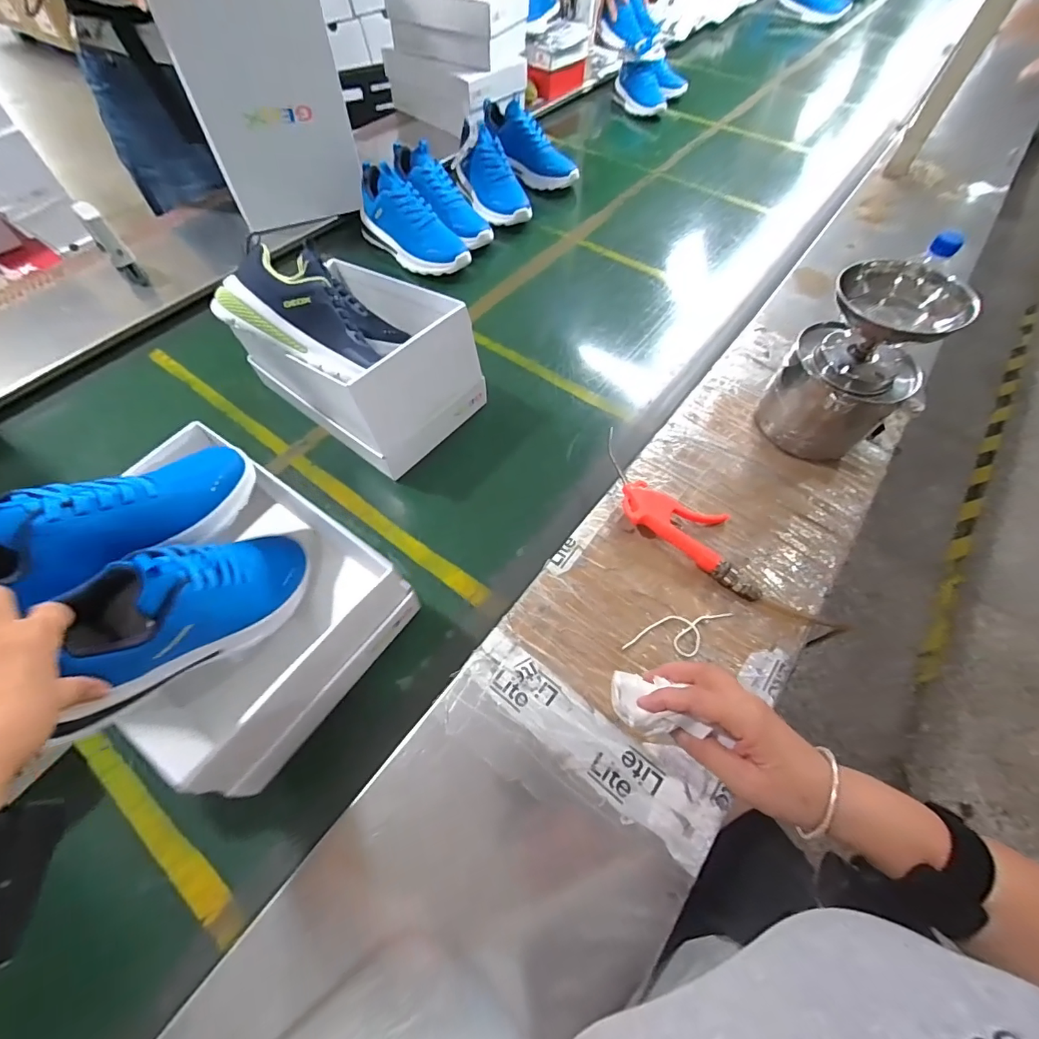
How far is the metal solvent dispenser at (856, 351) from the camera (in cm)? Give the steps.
Edges: (932, 264), (782, 451)
Real size ≈ 29.3 cm
Apparent size = √((932 - 782)² + (451 - 264)²) = 240 px
Focal length ≈ 460 px
Depth = focal length · real size / apparent size = 460 · 29.3 / 240 = 56.2 cm
